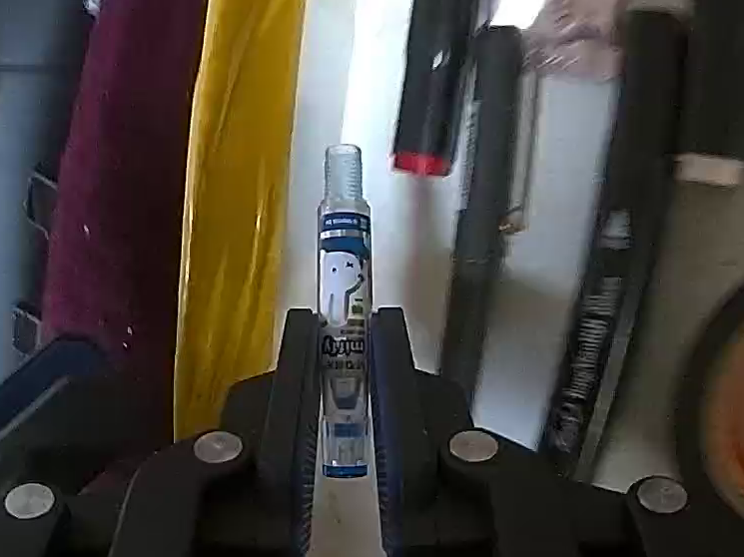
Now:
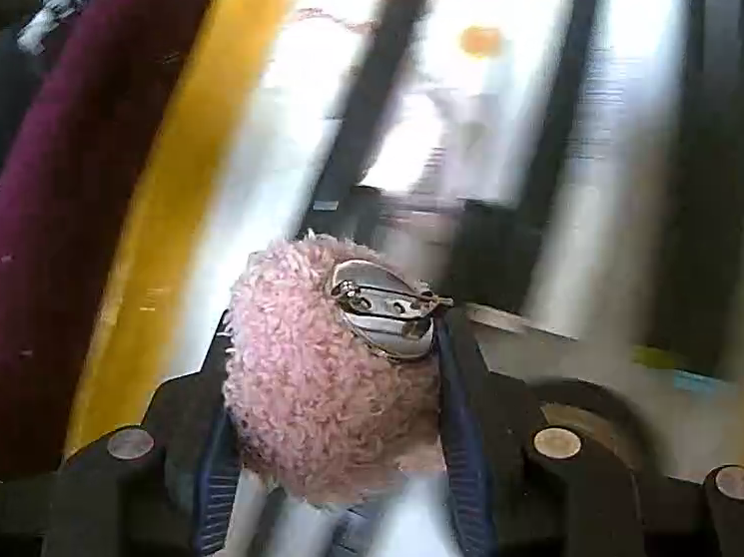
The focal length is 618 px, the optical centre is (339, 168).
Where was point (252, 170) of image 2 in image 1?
[337, 41]
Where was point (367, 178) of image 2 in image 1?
[495, 16]
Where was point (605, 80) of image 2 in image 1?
out of view
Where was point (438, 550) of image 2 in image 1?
hidden
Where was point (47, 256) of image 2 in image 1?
[130, 212]
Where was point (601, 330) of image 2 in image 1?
out of view
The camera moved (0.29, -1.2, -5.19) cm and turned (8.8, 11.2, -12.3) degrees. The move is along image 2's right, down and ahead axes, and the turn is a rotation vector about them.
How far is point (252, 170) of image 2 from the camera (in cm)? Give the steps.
Match in image 1: (337, 41)
Lens distortion: small
Corrected for the turn = (337, 41) rotated by (-8.8, -11.2, 12.3) degrees = (234, 125)
Parallax in y = 125 - 170 = -45 px
Pixels from centre = 125 - 168 = -43 px
Depth = (focal length × move down - pixels from centre × move ahead) / parallax = (618 × (-1.2) - (-43) × (-5.19)) / (-45) = (-741.6 - 223.17) / (-45) = -964.77 / (-45) = 21.4 cm
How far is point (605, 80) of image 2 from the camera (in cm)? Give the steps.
Match in image 1: out of view, so can't triangulate
Depth ≈ 16.6 cm
